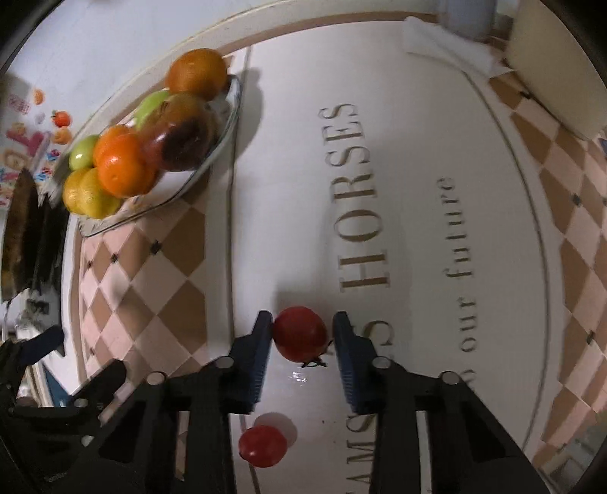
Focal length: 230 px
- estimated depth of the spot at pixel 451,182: 123 millimeters
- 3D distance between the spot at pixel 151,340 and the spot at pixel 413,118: 278 millimeters
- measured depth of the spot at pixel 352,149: 145 millimeters
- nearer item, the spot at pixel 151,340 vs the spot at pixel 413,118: the spot at pixel 413,118
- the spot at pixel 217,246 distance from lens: 160 millimeters
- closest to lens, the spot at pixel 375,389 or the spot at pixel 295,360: the spot at pixel 375,389
